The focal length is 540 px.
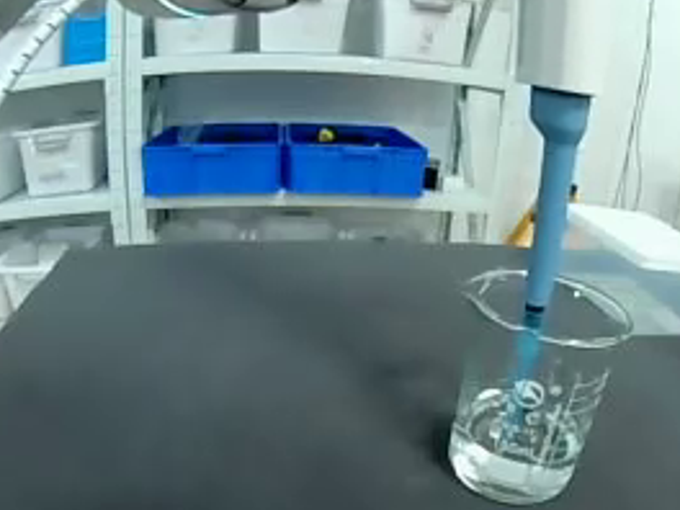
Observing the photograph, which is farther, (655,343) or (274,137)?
(274,137)

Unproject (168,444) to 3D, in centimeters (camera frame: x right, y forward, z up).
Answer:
(-7.9, 22.7, -8.3)

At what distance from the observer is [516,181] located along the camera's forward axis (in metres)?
2.224

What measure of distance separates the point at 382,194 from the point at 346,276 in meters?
1.242

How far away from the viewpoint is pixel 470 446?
20.6 cm

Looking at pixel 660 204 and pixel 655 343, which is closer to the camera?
pixel 655 343

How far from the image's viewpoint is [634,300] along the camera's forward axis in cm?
35.5

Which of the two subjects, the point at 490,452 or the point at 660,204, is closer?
the point at 490,452

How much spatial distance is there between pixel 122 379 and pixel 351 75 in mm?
1968

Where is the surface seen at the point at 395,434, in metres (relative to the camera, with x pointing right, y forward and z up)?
(0.026, 0.244, -0.083)

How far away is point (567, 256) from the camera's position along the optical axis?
436 mm

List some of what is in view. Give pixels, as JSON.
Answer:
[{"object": "beaker", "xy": [534, 392]}]

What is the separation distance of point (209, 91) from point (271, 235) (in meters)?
0.635

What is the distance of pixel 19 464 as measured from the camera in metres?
0.204

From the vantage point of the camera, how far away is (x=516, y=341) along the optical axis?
0.178m

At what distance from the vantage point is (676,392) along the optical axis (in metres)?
0.289

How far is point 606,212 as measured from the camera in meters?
0.439

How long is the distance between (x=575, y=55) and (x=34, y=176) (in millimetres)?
1808
